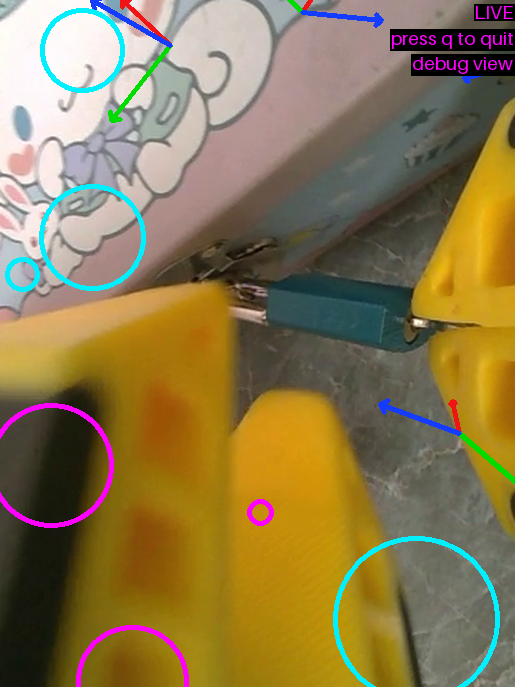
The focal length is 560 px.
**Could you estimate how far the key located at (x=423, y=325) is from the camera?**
0.091 metres.

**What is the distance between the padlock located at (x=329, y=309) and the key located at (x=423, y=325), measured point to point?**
0.019 metres.

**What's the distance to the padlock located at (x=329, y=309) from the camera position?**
0.103 metres.

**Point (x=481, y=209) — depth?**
0.071 metres.

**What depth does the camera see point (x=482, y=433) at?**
0.073 metres.

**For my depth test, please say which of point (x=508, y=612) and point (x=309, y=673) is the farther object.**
Point (x=508, y=612).

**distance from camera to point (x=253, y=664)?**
0.076 metres.

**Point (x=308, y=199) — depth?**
0.110 metres.

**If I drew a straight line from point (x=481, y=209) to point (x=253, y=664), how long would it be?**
0.067 metres.

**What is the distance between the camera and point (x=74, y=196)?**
0.112 metres.

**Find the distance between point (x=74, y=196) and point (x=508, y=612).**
0.149 metres.

